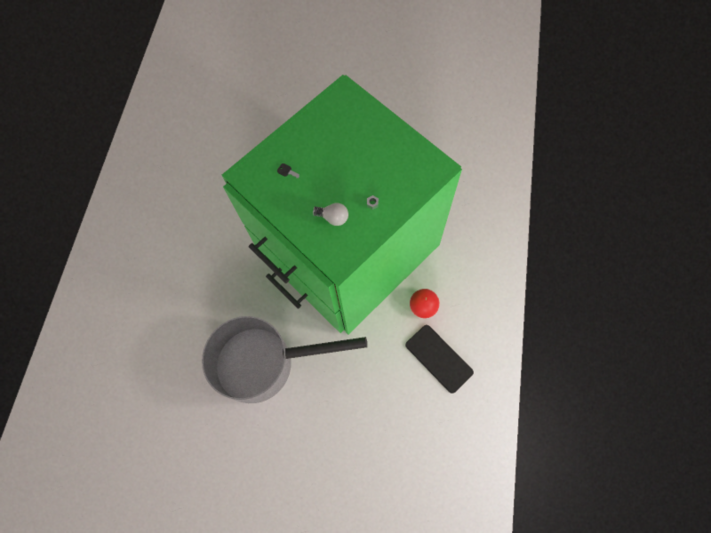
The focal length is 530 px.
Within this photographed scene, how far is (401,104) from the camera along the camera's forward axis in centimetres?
139.1

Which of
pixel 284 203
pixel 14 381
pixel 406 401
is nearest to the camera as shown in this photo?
pixel 284 203

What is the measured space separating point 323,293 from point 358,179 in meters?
0.212

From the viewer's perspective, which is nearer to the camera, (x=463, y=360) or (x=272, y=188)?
(x=272, y=188)

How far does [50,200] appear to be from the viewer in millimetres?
2118

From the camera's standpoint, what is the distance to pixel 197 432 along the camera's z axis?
111.9 cm

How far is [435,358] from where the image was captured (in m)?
1.148

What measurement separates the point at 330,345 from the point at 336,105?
0.462m

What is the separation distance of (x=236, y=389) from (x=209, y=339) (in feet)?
0.437

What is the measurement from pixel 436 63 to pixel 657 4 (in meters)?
1.580

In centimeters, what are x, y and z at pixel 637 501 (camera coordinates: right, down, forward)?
(88.5, 73.8, 166.8)

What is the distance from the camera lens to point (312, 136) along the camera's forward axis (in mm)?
963

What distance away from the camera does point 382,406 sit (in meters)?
1.124

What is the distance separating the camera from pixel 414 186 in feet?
3.019

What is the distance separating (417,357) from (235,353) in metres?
0.397

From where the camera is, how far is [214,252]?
4.137ft

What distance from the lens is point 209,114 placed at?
1.401 meters

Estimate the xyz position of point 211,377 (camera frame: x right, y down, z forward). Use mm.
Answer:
(-297, 229, 1093)

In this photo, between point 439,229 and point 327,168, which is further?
point 439,229

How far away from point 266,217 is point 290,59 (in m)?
0.730

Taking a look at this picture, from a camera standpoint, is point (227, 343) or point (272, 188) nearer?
point (272, 188)

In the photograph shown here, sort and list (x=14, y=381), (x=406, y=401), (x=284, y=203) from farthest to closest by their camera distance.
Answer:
(x=14, y=381), (x=406, y=401), (x=284, y=203)

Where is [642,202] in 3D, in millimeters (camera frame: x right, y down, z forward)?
(1093, -246, 2028)
